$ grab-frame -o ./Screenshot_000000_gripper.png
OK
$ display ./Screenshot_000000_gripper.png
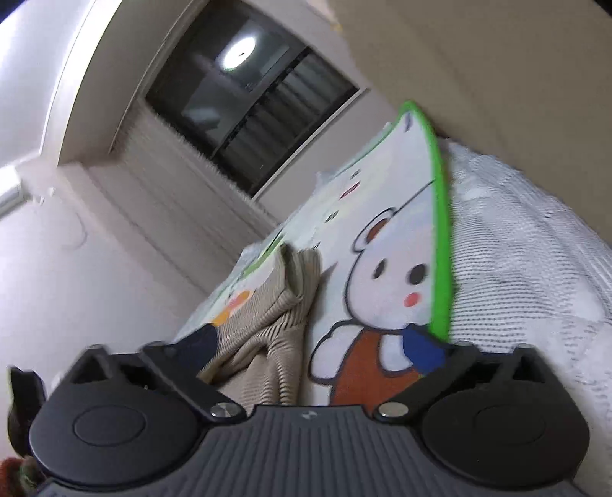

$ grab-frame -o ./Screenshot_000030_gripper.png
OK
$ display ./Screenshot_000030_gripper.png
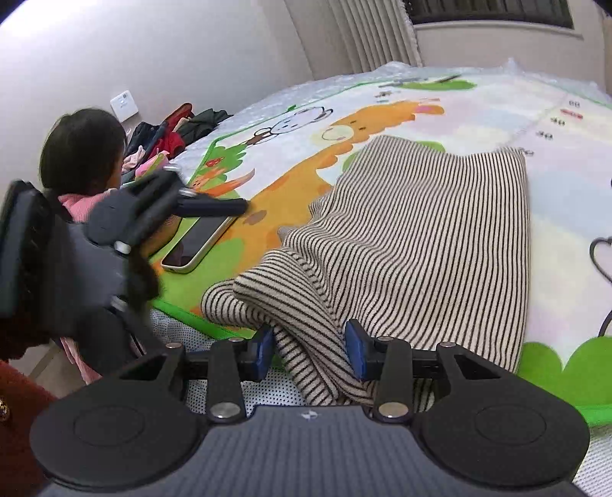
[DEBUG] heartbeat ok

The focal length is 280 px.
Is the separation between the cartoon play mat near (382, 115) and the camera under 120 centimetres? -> Yes.
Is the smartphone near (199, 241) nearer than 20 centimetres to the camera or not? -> No.
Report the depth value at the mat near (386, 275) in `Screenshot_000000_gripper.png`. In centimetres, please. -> 21.3 centimetres.
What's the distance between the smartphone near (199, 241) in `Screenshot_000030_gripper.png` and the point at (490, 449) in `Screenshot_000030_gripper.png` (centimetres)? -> 37.2 centimetres.
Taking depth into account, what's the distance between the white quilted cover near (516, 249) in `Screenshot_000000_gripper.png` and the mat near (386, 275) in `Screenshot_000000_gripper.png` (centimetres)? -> 10.4 centimetres.
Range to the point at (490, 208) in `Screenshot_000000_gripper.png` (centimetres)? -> 17.0 centimetres.
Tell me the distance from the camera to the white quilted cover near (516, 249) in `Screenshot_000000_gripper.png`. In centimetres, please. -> 12.7 centimetres.
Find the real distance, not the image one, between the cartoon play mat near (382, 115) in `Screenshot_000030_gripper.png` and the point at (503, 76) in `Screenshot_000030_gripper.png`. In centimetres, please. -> 52.8 centimetres.
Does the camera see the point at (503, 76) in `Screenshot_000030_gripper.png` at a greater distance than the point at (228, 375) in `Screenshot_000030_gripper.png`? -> Yes.
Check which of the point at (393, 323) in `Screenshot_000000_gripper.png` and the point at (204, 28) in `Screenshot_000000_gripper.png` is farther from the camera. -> The point at (204, 28) in `Screenshot_000000_gripper.png`.
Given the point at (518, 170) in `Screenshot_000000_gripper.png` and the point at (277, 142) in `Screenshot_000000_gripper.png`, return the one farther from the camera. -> The point at (277, 142) in `Screenshot_000000_gripper.png`.
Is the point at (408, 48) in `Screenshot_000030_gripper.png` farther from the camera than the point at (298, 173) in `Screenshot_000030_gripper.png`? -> Yes.
